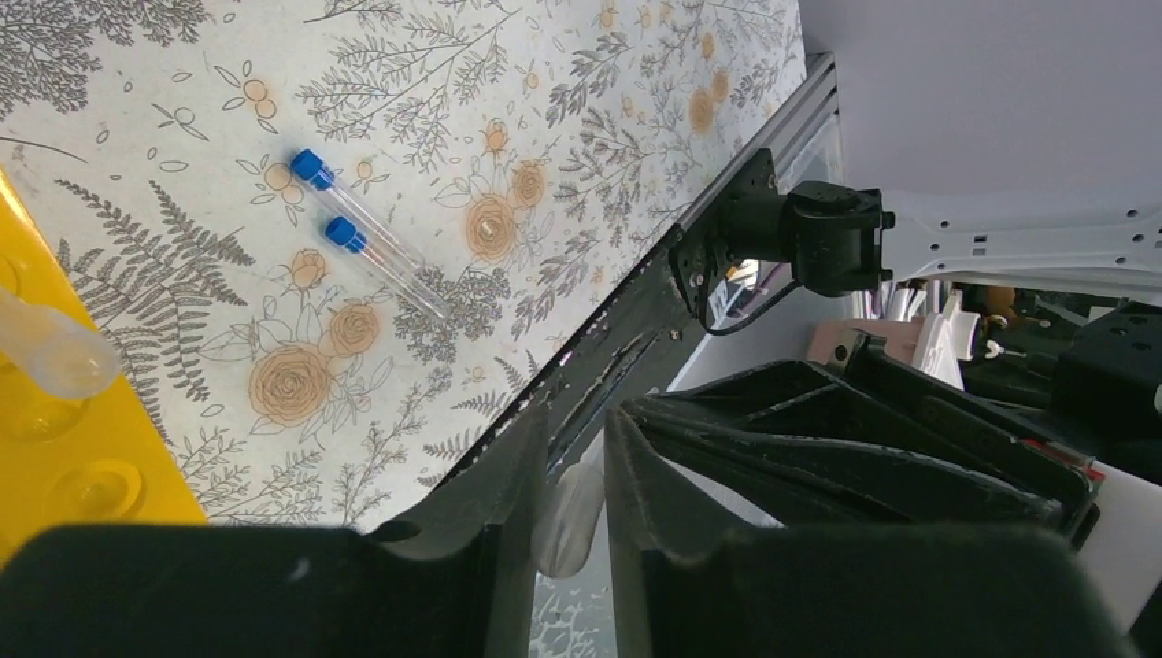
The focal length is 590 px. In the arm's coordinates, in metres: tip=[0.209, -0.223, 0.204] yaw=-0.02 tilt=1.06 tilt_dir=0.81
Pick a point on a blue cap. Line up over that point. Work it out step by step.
Blue cap: at (308, 167)
Where the gripper would land: (260, 328)
Error right in the picture ≈ 0.022 m
Error up in the picture ≈ 0.073 m
Picture right, in the arm's axes = (cos(yaw), sin(yaw)) = (cos(-0.02), sin(-0.02)) = (1.000, -0.020)
Picture up, in the arm's axes = (-sin(yaw), cos(yaw)) = (0.020, 1.000)
Move = error right * picture right + error up * picture up = 0.022 * (1.000, -0.020) + 0.073 * (0.020, 1.000) = (0.023, 0.073) m
New position = tip + move = (0.209, -0.223) + (0.023, 0.073) = (0.232, -0.150) m
Distance to move = sqrt(0.023^2 + 0.073^2) = 0.077 m
Lined up already (within 0.02 m)? 0.077 >= 0.02, so no
